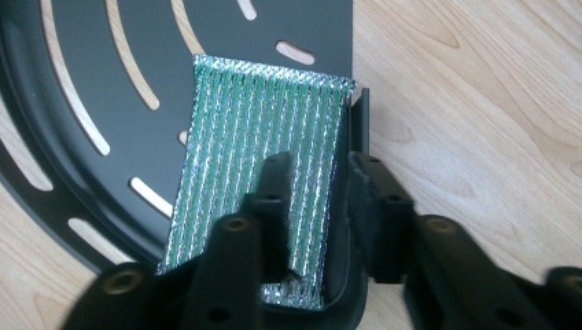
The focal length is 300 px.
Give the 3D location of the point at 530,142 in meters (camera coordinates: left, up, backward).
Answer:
(-0.147, 0.014, -0.181)

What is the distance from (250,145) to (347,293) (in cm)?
8.7

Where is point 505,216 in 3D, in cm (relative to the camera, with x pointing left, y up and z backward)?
(-13.0, -3.1, -17.9)

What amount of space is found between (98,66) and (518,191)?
0.267 meters

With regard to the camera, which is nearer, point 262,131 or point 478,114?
point 262,131

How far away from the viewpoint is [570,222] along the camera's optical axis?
0.586 feet

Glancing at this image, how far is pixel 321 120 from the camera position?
146 mm

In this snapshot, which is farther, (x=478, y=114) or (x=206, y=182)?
(x=478, y=114)

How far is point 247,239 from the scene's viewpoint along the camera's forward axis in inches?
2.62

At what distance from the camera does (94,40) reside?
18.2cm

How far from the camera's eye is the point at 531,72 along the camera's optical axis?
18.3cm

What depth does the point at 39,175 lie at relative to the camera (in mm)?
164

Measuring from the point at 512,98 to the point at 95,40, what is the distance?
0.259m

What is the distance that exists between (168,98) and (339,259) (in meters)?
0.136

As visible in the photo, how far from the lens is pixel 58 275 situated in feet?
0.579

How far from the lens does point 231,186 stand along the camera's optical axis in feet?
0.484

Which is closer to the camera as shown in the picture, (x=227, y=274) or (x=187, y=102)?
(x=227, y=274)

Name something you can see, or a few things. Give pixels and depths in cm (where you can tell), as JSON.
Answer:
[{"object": "black slotted tray", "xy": [84, 90], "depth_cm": 18.0}, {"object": "green perforated board", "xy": [257, 171]}]
